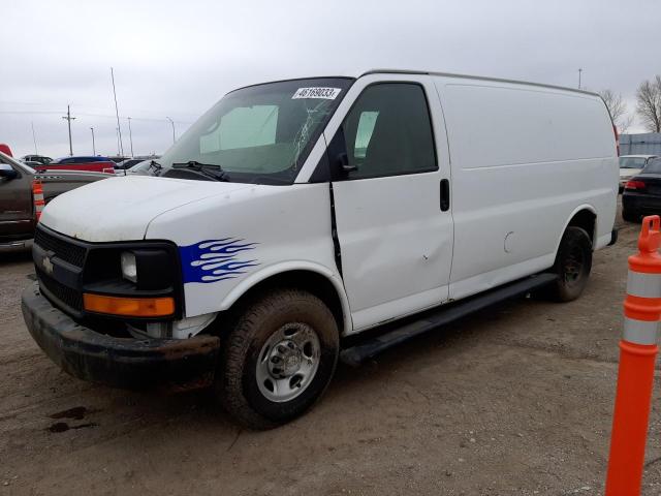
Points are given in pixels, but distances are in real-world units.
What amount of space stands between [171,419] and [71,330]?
2.90 feet

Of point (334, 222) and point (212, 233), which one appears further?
point (334, 222)

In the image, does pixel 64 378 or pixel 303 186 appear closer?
pixel 303 186

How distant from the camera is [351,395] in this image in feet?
11.9

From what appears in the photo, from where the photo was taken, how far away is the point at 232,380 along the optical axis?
2.88 metres

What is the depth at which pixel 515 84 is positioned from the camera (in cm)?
473

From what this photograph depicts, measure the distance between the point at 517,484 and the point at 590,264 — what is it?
373 centimetres

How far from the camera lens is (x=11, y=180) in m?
7.91

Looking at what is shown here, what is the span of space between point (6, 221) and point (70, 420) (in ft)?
18.4

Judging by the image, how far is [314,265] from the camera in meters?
3.11

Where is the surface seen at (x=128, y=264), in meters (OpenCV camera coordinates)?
(-1.00, 0.08, 2.71)

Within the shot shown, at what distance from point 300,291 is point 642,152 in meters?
45.6

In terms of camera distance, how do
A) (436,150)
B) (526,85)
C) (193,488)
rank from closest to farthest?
(193,488), (436,150), (526,85)

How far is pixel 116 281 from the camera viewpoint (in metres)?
2.77

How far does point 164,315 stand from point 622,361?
199 centimetres

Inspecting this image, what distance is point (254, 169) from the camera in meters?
3.25

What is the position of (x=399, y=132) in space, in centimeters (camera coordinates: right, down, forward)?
(46, -77, 363)

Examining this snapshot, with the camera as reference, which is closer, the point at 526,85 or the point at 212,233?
the point at 212,233

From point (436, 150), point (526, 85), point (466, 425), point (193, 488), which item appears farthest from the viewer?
point (526, 85)

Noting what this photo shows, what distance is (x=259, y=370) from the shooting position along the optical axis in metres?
3.03

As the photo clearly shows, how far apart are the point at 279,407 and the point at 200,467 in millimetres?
529

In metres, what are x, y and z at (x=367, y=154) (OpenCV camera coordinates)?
(0.23, -0.59, 3.43)

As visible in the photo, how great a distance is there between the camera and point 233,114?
3891 millimetres
